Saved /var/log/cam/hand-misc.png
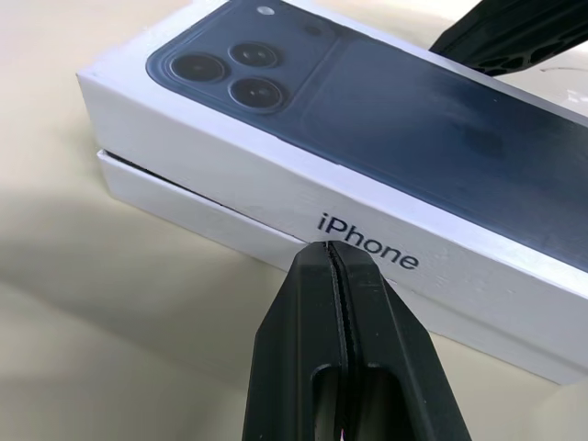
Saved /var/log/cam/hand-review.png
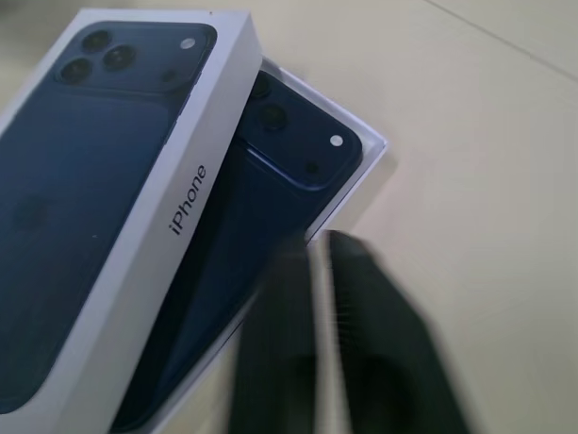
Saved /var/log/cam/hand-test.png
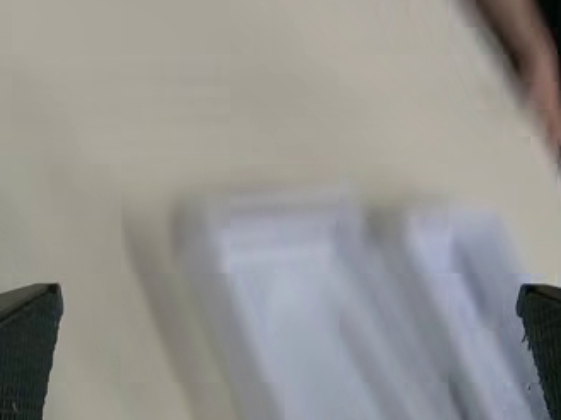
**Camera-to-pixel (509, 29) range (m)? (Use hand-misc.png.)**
0.140 m from the camera.

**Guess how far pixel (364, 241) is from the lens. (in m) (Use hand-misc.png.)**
Roughly 0.093 m from the viewpoint.

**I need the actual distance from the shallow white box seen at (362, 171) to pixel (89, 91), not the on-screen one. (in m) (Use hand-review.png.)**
My estimate is 0.119 m.

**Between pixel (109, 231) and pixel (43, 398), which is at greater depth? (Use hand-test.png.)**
The more distant is pixel (109, 231).

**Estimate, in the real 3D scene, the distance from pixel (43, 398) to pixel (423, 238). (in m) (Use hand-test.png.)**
My estimate is 0.253 m.

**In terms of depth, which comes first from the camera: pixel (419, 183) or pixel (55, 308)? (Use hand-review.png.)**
Going with pixel (55, 308).

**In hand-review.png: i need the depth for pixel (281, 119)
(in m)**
Close to 0.170 m.

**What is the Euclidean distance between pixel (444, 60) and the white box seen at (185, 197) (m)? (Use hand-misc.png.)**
Estimated: 0.112 m.

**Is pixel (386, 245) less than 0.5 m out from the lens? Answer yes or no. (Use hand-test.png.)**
Yes.

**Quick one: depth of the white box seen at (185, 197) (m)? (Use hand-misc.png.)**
It's 0.103 m away.

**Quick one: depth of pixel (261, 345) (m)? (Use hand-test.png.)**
I'd estimate 0.227 m.

